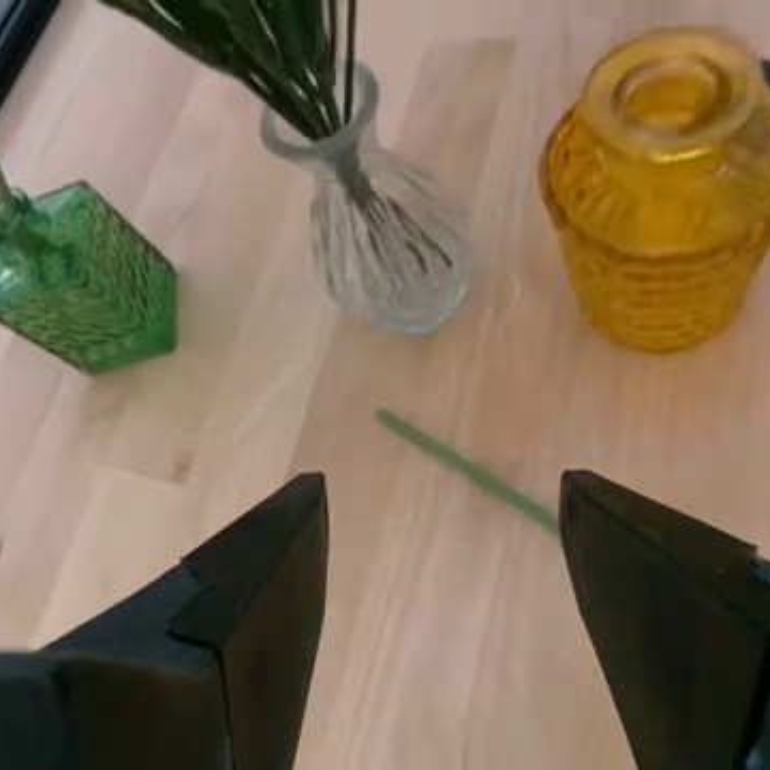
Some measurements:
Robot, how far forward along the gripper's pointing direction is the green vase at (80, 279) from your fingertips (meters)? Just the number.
0.183
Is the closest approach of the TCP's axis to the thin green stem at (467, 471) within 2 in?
no
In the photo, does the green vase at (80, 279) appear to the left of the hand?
yes
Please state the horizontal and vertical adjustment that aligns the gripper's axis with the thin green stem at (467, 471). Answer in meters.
0.024 to the right / 0.061 down
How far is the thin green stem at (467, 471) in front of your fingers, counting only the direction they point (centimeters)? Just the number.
13.8
